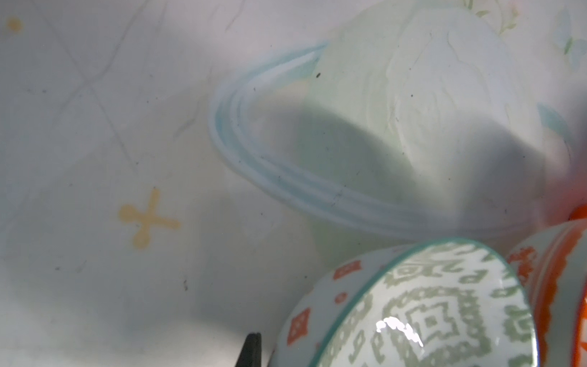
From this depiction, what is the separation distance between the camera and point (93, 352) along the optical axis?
0.087 m

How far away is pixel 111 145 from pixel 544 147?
282 millimetres

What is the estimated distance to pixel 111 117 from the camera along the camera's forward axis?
9.5 centimetres

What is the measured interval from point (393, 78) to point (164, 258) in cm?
15.2

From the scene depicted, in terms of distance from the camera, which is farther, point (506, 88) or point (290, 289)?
point (506, 88)

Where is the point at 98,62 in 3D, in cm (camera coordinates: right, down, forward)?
(-8.0, -4.6, 9.5)

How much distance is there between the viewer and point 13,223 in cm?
8.1

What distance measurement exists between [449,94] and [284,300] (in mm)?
156

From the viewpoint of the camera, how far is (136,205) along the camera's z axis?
0.317ft

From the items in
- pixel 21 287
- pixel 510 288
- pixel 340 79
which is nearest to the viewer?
pixel 21 287

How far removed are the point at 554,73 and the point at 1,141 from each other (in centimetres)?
33.6

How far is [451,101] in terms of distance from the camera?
16.5 cm

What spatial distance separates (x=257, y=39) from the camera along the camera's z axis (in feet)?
0.395

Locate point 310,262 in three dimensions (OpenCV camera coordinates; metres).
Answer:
(0.009, 0.039, 0.124)

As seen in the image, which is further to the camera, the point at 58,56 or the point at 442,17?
the point at 442,17

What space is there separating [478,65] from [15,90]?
0.247 metres

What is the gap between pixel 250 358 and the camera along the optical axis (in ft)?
0.234

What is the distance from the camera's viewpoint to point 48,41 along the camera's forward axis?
0.293ft

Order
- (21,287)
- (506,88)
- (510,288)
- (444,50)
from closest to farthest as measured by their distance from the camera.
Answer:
(21,287) < (510,288) < (444,50) < (506,88)

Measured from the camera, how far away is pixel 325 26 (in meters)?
0.135

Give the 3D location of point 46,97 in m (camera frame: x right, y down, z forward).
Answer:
(-0.096, -0.031, 0.088)

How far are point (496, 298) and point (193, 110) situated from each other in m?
0.152

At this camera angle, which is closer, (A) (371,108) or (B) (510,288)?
(B) (510,288)
